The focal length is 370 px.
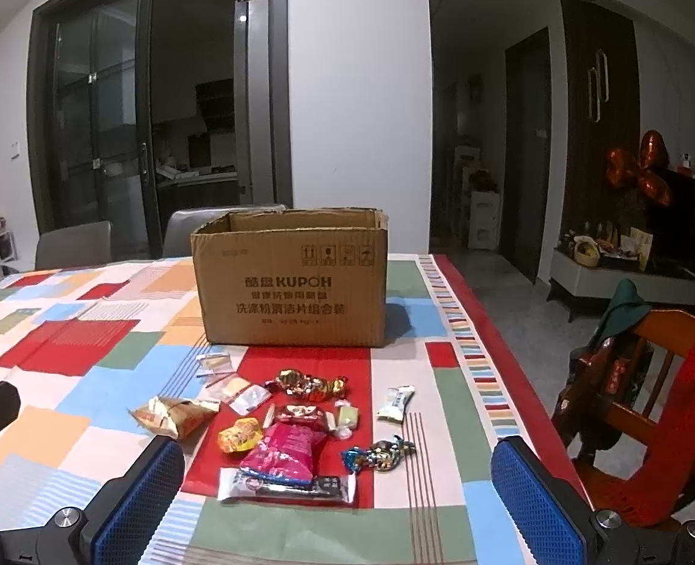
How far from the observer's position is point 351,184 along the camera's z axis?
5.165 ft

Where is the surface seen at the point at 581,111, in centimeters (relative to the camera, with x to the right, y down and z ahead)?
(157.9, -121.6, 198.8)

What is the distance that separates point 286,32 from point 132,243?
1339 millimetres

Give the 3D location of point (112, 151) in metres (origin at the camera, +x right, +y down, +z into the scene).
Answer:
(-1.236, -0.739, 1.624)

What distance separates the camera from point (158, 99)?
333.3 centimetres

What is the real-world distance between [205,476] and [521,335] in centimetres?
206.9

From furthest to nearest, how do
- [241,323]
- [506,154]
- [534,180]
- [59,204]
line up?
[506,154], [534,180], [59,204], [241,323]

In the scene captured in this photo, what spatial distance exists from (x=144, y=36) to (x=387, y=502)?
212.3 cm

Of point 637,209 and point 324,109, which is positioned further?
point 637,209

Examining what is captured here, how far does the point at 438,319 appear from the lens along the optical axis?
54.3 cm

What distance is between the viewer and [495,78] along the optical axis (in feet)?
10.583

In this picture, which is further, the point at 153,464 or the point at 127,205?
the point at 127,205

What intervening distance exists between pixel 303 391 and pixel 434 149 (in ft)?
4.579

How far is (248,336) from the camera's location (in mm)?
465

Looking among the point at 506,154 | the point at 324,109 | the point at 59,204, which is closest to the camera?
the point at 324,109

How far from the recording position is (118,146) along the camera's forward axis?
161.4cm

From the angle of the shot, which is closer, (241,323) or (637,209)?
(241,323)

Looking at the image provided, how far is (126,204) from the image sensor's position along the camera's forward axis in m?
1.730

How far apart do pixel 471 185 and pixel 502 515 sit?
3790 millimetres

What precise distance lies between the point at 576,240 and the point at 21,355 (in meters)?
2.622

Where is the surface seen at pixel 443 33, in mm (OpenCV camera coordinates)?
(959, -2534, 3057)

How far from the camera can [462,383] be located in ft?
1.282

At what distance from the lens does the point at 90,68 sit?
56.83 inches
